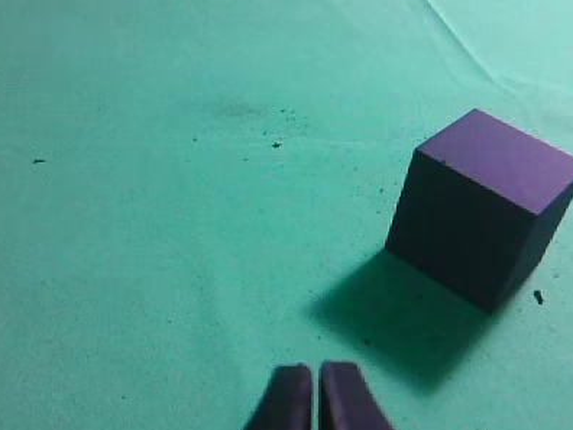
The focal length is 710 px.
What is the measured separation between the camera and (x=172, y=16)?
18.39 inches

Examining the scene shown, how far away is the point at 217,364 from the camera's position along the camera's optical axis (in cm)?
25.1

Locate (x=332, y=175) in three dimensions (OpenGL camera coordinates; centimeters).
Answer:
(2.3, 1.9, -35.2)

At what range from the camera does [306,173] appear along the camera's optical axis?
1.152 feet

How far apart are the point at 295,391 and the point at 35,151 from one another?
10.47 inches

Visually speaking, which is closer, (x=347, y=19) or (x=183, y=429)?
(x=183, y=429)

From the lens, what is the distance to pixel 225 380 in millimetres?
247

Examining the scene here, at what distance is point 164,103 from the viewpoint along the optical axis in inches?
15.08

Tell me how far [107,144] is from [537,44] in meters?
0.329

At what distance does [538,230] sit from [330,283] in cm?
8.4

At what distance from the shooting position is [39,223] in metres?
0.297

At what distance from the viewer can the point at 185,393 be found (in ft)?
0.789

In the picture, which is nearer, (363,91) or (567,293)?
(567,293)

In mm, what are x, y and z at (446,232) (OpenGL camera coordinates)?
(64, -7, -282)

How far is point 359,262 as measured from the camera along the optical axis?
0.303m

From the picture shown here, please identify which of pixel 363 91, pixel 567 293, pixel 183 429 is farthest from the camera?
pixel 363 91

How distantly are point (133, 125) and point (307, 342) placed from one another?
0.160 metres

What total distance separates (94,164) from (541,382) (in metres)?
0.215

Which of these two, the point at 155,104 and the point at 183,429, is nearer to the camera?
the point at 183,429

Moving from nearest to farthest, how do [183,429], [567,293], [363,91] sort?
[183,429] → [567,293] → [363,91]

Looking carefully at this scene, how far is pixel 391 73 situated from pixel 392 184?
12.3 cm

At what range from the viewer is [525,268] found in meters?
0.290

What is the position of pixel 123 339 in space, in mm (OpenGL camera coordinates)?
(-58, -44, -255)
